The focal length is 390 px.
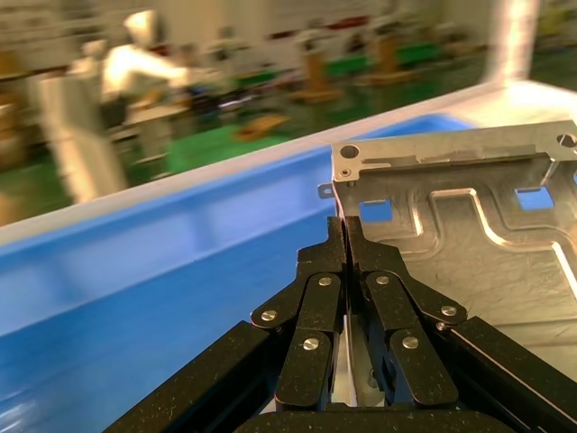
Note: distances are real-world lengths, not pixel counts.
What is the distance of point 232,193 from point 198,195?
1.27 inches

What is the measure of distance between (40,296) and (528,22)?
827mm

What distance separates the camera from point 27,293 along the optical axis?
0.350m

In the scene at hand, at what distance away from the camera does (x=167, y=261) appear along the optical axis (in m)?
0.389

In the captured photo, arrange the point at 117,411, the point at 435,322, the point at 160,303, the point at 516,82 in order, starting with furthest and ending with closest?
the point at 516,82 > the point at 160,303 > the point at 117,411 > the point at 435,322

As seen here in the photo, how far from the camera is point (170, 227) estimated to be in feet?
1.244

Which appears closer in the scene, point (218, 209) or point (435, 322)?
point (435, 322)

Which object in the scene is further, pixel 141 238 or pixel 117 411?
pixel 141 238

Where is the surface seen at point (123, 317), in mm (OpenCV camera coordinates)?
(-143, 89, 351)

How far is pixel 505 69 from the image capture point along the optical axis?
0.700 meters

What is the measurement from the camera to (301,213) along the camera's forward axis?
43.0 centimetres

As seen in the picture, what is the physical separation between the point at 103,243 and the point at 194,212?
0.083m

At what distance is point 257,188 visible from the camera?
1.315ft

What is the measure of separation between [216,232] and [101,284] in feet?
0.374

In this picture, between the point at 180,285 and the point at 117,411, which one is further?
the point at 180,285

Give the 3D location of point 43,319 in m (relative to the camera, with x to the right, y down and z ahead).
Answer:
(-0.216, 0.092, 0.361)

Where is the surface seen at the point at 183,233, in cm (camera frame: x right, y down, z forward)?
(-10.0, 1.6, 38.6)

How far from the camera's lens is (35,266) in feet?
1.135

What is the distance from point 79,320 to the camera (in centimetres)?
35.5

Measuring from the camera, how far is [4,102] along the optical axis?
3.659 metres

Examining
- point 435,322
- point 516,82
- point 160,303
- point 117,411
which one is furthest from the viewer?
point 516,82

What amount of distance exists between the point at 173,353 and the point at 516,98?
0.705 metres

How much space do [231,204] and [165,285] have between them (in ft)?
0.324
